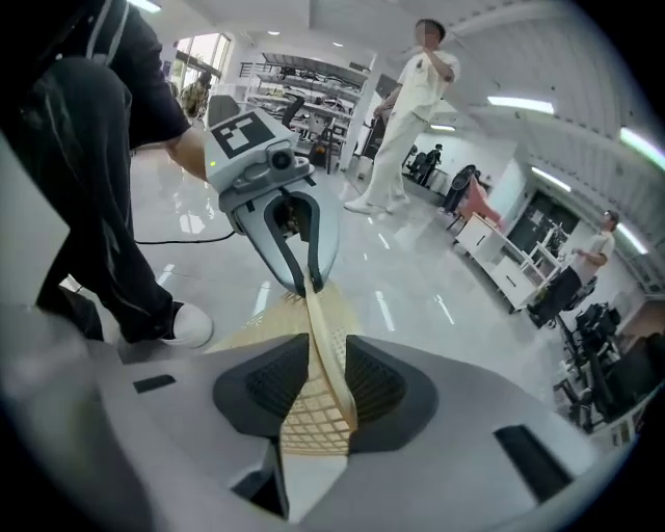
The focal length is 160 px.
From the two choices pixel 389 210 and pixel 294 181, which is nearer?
pixel 294 181

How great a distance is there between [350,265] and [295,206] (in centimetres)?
61.2

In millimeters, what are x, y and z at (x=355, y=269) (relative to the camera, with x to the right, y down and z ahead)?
(127, 41, 737)

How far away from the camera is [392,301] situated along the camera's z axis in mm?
644

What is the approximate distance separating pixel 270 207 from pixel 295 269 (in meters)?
0.066

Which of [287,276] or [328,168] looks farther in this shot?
[328,168]

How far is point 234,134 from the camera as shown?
0.370 feet

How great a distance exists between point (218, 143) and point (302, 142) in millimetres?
3488

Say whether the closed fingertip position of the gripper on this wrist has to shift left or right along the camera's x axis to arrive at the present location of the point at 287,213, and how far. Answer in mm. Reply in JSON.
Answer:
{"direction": "left", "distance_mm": 39}

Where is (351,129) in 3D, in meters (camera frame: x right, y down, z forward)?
(0.465, -2.700, 2.644)

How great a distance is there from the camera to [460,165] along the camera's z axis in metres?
3.608

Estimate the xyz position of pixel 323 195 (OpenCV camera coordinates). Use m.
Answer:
(-0.005, -0.061, 0.140)

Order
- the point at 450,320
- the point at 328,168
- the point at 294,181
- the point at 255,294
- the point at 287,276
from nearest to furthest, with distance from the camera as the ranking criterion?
the point at 287,276
the point at 294,181
the point at 255,294
the point at 450,320
the point at 328,168

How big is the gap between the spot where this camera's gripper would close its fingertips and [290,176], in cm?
14.2

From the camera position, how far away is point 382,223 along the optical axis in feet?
4.230

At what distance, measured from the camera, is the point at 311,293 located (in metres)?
0.111

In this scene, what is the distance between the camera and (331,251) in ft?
0.390

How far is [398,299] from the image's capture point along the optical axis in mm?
663

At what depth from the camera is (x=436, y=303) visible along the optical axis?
0.712m

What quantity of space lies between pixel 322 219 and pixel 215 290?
52.3cm

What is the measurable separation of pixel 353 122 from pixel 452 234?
2.824 metres

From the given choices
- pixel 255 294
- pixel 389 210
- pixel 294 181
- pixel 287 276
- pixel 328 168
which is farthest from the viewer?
pixel 328 168

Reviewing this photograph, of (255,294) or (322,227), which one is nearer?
(322,227)

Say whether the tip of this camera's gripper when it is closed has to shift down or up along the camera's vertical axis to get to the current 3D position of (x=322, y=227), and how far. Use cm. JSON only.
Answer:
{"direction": "up", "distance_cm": 8.1}

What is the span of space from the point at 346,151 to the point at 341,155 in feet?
0.471

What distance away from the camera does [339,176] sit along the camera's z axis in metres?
2.373

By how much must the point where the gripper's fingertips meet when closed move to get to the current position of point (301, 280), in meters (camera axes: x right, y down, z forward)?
(-0.013, -0.039, 0.005)
